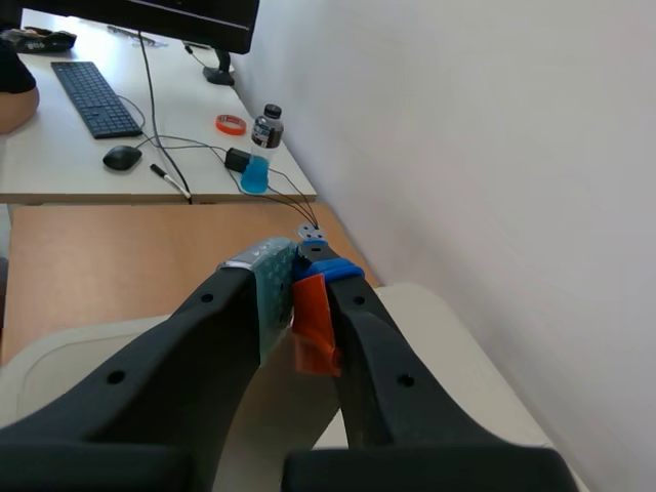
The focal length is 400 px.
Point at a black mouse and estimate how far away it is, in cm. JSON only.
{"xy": [121, 158], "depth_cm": 89.9}
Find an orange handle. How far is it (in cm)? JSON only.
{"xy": [313, 327], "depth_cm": 10.6}
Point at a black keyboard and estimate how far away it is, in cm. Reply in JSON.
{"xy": [95, 97], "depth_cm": 106.0}
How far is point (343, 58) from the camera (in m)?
0.99
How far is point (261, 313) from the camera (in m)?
0.11
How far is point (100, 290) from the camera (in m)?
0.69
